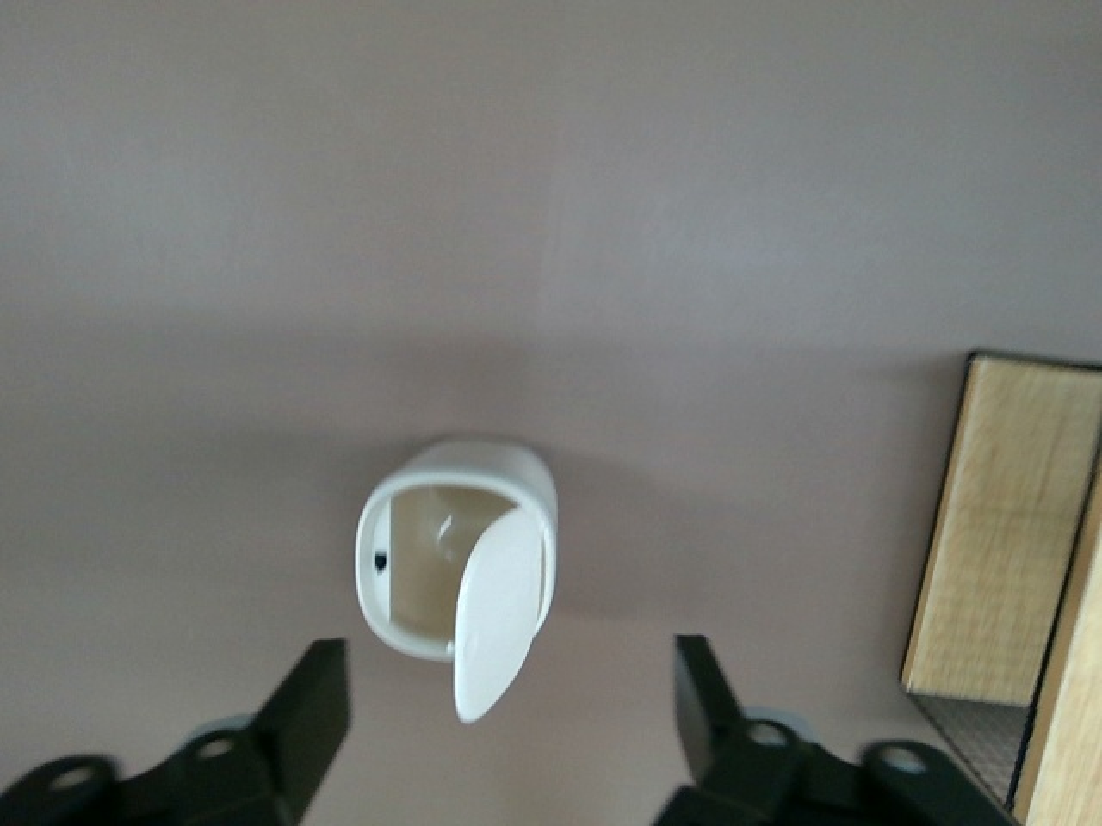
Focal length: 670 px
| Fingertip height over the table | 40.8 cm |
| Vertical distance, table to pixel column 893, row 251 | 0.0 cm |
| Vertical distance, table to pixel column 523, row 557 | 14.2 cm |
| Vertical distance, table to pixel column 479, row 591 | 17.6 cm |
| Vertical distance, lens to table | 55.1 cm |
